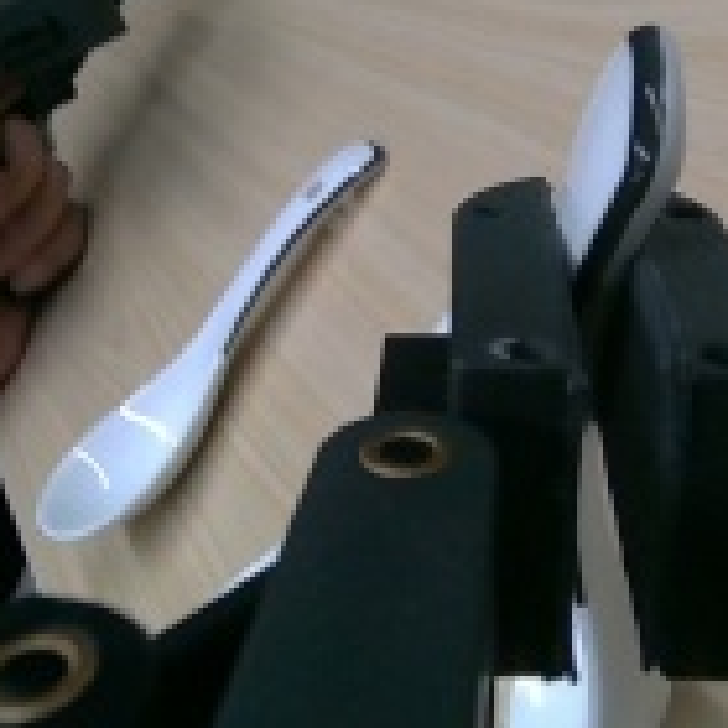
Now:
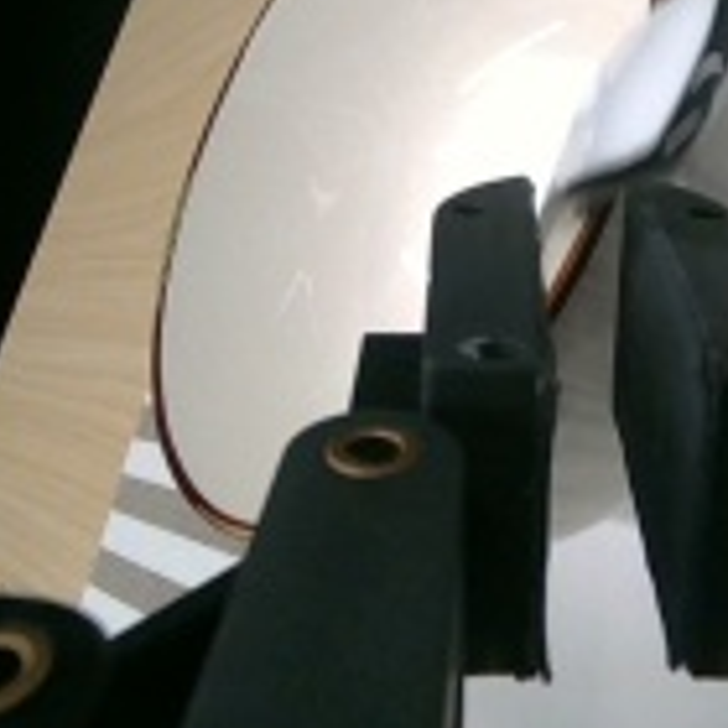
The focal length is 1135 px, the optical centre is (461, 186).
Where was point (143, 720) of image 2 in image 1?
on the gripper
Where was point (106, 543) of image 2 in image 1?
out of view
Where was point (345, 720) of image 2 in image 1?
on the gripper
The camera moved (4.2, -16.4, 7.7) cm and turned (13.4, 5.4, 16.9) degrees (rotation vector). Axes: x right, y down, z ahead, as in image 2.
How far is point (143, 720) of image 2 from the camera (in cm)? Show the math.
Same point in image 1: it moves with the camera, so can't triangulate
Estimated depth: about 5.5 cm
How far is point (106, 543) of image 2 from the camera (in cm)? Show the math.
Same point in image 1: out of view, so can't triangulate
Estimated depth: about 34.9 cm
